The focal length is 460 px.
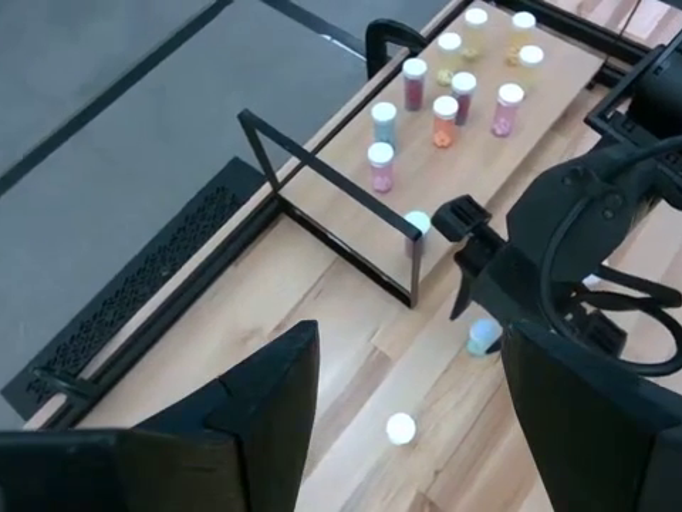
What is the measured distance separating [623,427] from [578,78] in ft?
2.025

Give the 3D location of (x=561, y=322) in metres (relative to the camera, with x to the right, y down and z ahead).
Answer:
(0.135, 0.040, 0.271)

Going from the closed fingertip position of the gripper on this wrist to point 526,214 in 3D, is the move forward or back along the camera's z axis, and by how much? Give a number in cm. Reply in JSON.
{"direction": "forward", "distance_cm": 15.8}

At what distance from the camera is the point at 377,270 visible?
493 mm

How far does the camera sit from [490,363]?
47.7 centimetres

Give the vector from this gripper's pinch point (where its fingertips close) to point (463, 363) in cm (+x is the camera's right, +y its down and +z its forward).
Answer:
(11.4, 9.4, 37.2)

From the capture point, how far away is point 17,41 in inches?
80.84

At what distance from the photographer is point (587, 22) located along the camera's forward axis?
63.1 centimetres

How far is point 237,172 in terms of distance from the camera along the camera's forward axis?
946 mm

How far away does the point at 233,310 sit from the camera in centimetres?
53.6

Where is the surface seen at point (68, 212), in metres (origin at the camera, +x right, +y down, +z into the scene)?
(-0.944, -0.151, 1.650)

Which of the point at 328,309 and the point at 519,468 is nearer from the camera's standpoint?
the point at 519,468

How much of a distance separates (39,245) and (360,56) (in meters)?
1.336

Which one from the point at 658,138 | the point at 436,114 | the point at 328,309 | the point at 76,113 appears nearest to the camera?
the point at 658,138

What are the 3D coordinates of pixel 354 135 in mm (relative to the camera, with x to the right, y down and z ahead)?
(17, -146, 562)

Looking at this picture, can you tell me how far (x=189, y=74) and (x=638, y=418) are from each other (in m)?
2.049

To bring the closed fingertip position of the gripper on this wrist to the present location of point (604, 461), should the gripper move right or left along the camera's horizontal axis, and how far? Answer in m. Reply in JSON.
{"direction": "right", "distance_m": 0.023}

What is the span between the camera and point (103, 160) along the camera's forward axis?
173.0cm

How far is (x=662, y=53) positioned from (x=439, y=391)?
0.348 metres

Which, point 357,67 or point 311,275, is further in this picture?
point 357,67

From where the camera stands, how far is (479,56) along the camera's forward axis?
593 mm

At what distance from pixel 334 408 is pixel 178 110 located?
1.612 meters

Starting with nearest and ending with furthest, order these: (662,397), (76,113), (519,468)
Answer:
(662,397)
(519,468)
(76,113)

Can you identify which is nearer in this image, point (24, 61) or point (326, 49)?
point (326, 49)

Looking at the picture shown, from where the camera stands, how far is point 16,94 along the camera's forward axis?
1.921 metres

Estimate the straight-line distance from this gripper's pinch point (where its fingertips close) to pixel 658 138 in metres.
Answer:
0.245

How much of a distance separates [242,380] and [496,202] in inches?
20.81
